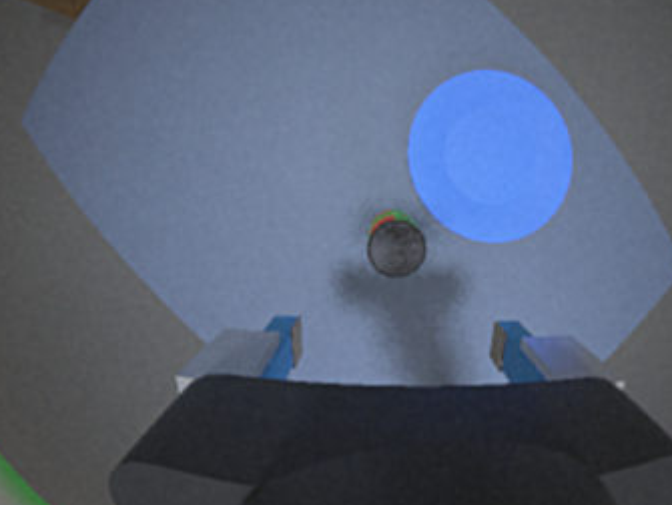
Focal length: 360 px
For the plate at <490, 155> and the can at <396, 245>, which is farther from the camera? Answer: The plate.
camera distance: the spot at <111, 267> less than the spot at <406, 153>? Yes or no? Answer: No.
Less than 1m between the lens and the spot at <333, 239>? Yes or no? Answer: Yes.
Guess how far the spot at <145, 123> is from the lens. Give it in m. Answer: 0.513m.
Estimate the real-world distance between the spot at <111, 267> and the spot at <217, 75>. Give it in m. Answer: 1.381m.
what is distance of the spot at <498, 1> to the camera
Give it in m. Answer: 1.073m.
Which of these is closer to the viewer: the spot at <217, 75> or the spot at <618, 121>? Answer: The spot at <217, 75>.
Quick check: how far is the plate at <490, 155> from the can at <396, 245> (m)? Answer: 0.213m.
